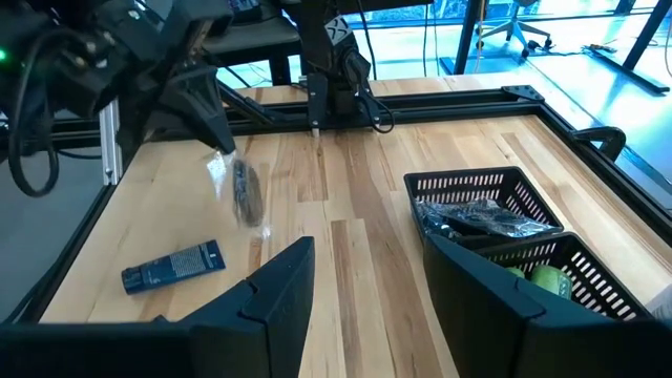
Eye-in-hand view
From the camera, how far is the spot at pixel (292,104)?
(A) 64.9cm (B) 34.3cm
(A) 64.9cm
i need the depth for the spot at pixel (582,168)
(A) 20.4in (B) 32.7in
(A) 20.4in
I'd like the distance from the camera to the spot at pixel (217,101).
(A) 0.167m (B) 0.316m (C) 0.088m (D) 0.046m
(B) 0.316m
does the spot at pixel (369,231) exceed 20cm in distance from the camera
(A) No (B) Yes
(B) Yes
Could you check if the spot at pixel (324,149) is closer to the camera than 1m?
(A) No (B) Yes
(B) Yes
